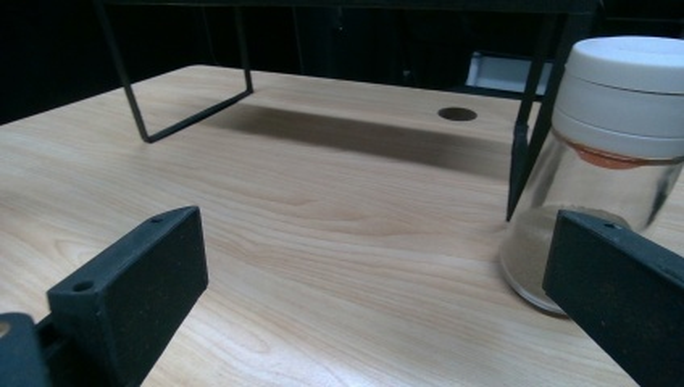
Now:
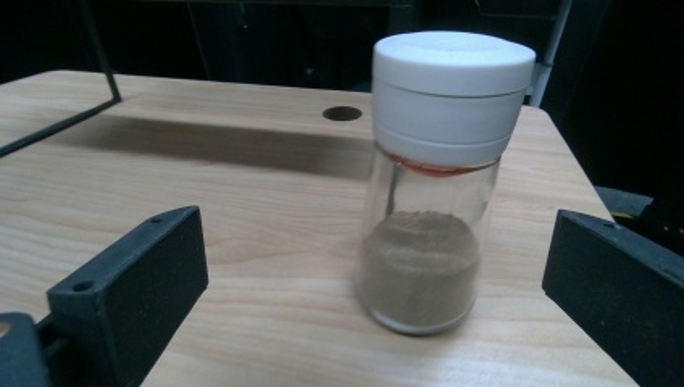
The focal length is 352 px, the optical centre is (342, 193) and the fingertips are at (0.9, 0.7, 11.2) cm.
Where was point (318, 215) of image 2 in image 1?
[446, 203]
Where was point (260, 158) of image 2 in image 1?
[384, 149]
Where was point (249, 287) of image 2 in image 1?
[395, 257]
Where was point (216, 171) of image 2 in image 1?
[347, 158]
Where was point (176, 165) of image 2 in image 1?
[309, 149]
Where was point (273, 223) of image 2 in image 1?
[407, 206]
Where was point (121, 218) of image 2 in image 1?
[275, 190]
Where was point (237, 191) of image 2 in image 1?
[370, 176]
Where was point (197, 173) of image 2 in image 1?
[330, 158]
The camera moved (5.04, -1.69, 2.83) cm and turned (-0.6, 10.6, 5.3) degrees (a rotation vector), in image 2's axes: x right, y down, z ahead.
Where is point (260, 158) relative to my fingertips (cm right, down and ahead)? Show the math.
Same point in image 1: (384, 149)
Lens distortion: small
With the camera's turn undone = (384, 149) rotated by (0.6, -10.6, -5.3) degrees = (314, 145)
Disparity in x = 314 - 260 = 54 px
Pixels from centre = 314 - 342 = -28 px
Depth = (focal length · move right - pixels from centre · move ahead) / disparity = (352 · 5.04 - (-28) · 2.83) / 54 = (1774.08 - (-79.24)) / 54 = 1853.32 / 54 = 34.3 cm
Right of the camera = (x - centre x) · depth / focal length = (260 - 342) · 34.3 / 352 = -8.0 cm
Down from the camera = (y - centre y) · depth / focal length = (158 - 193) · 34.3 / 352 = -3.4 cm
From the fingertips = (right, down, depth) - fingertips = (-8.0, -3.4, 34.3) - (0.9, 0.7, 11.2) = (-8.9, -4.1, 23.1) cm
If I closed now, would that point be between the fingertips? no
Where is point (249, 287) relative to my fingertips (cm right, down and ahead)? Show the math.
Same point in image 1: (395, 257)
Lens distortion: small
With the camera's turn undone = (395, 257) rotated by (0.6, -10.6, -5.3) degrees = (335, 250)
Disparity in x = 335 - 249 = 86 px
Pixels from centre = 335 - 342 = -7 px
Depth = (focal length · move right - pixels from centre · move ahead) / disparity = (352 · 5.04 - (-7) · 2.83) / 86 = (1774.08 - (-19.81)) / 86 = 1793.89 / 86 = 20.9 cm
Right of the camera = (x - centre x) · depth / focal length = (249 - 342) · 20.9 / 352 = -5.5 cm
Down from the camera = (y - centre y) · depth / focal length = (287 - 193) · 20.9 / 352 = 5.6 cm
From the fingertips = (right, down, depth) - fingertips = (-5.5, 5.6, 20.9) - (0.9, 0.7, 11.2) = (-6.4, 4.9, 9.7) cm
If I closed now, would that point be between the fingertips? no
